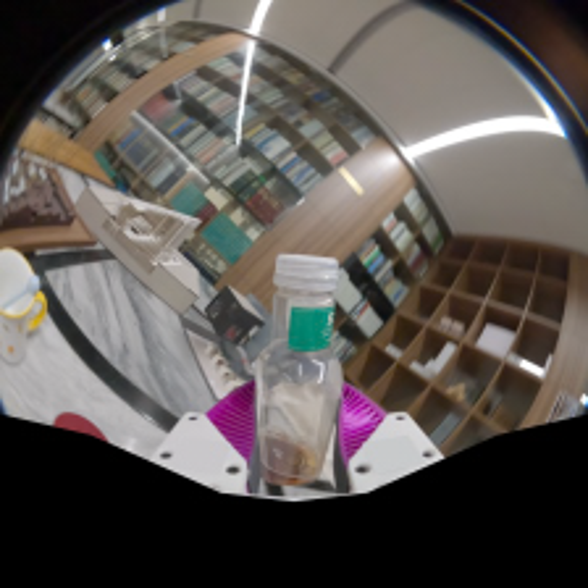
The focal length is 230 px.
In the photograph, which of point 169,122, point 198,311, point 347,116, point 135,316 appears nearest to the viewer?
point 135,316

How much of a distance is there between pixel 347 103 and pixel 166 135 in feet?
6.846

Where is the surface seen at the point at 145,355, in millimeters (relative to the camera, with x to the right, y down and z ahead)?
(-289, 121, 366)

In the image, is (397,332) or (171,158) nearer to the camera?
(171,158)

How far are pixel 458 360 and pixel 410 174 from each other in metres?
2.268

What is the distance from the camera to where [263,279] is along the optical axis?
213.7 centimetres

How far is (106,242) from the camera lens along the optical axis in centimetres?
49.0

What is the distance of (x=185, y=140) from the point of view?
1.694 meters

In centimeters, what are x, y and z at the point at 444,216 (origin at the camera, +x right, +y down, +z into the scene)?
(212.4, -108.4, 259.0)

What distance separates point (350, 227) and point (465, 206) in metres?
1.651

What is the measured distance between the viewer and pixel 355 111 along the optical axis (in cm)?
202.3

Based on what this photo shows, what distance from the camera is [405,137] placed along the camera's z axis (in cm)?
207.4

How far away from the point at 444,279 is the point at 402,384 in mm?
1581

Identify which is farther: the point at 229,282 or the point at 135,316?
the point at 229,282

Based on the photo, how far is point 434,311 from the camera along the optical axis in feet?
8.500

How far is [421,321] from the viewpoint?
2.230 metres

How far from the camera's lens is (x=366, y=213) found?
229.4 cm

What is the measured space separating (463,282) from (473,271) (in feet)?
0.651

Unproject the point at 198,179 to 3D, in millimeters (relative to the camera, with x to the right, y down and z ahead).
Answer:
(-914, -1079, 1852)

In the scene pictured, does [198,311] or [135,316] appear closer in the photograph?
[135,316]

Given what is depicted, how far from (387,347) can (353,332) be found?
0.569 m

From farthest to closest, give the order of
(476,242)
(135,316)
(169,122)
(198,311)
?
(476,242)
(169,122)
(198,311)
(135,316)

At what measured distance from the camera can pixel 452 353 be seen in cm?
165.2
